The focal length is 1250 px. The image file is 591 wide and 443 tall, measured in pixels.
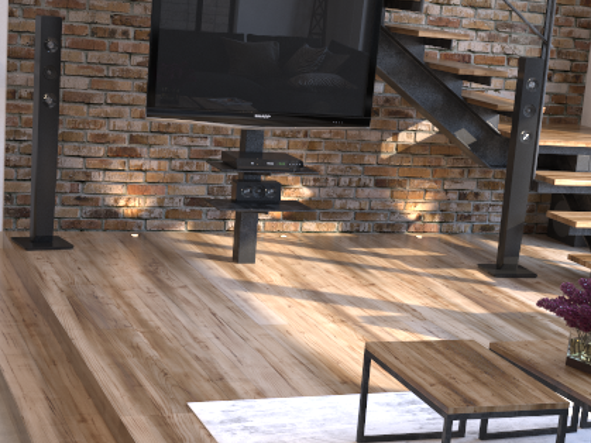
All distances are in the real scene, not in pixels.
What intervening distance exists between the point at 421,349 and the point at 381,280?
2514mm

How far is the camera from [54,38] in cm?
656

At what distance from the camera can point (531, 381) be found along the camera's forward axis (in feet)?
12.5

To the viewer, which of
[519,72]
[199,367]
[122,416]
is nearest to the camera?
[122,416]

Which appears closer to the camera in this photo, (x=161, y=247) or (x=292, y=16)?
(x=292, y=16)

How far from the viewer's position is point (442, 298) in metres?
6.28

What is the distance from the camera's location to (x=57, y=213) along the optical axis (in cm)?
715

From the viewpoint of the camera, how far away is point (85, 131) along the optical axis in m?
7.11

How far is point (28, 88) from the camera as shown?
696 cm

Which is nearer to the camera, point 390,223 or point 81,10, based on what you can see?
point 81,10

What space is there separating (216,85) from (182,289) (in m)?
1.06

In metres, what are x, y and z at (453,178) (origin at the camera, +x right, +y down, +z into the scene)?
(1.01, -0.27, 7.95)

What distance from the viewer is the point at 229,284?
246 inches

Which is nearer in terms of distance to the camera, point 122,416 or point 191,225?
point 122,416

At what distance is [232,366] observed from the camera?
4922 mm

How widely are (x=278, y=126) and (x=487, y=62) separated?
1958 mm

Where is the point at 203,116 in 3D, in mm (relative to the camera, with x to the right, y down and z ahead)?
(-456, -524, 6341)

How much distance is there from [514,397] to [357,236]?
13.4 feet

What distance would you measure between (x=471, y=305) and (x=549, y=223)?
2187 millimetres

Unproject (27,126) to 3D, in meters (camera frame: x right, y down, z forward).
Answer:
(-1.46, -0.52, 7.00)

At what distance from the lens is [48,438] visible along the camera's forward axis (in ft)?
14.1

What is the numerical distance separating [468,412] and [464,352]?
562mm

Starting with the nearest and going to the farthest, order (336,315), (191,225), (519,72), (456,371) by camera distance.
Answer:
(456,371), (336,315), (519,72), (191,225)
